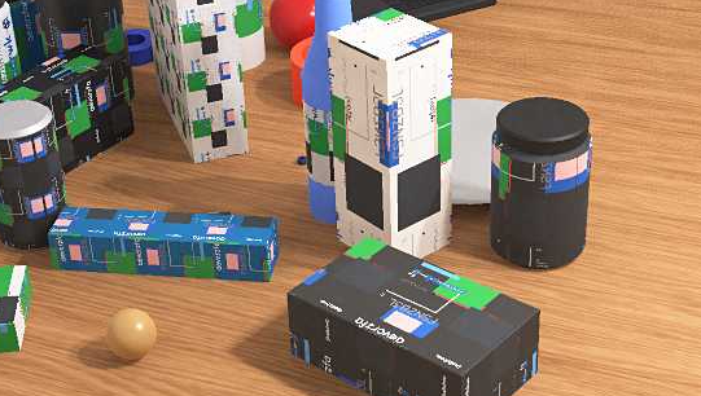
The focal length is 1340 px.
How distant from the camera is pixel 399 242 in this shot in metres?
1.12

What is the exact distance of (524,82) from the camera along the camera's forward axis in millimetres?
1425

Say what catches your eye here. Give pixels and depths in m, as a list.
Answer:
- ball [131, 334]: 1.023 m

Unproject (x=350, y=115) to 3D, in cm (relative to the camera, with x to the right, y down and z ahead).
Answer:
(0.0, -6.7, 109.4)

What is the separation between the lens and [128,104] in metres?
1.34

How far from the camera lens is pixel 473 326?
0.97 metres

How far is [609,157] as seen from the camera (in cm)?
128.5

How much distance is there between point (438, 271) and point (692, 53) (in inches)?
22.42

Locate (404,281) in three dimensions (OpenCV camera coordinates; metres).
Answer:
(0.041, 0.063, 1.021)

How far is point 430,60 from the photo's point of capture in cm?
106.1

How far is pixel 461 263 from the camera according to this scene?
114.4 cm

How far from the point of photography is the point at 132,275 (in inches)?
45.13
